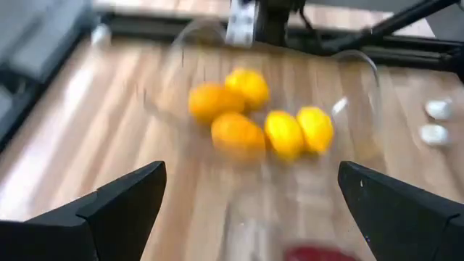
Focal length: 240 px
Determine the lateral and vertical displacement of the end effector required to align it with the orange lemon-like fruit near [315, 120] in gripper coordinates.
Right by 0.098 m and down by 0.037 m
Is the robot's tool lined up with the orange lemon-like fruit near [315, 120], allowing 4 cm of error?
No
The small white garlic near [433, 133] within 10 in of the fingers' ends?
No
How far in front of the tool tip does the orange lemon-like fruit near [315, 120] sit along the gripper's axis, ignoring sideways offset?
Approx. 0.205 m
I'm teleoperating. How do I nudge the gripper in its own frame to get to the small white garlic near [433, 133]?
Right by 0.293 m, down by 0.065 m and forward by 0.235 m
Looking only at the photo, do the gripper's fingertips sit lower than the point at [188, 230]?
No
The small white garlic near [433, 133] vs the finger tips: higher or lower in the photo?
Higher
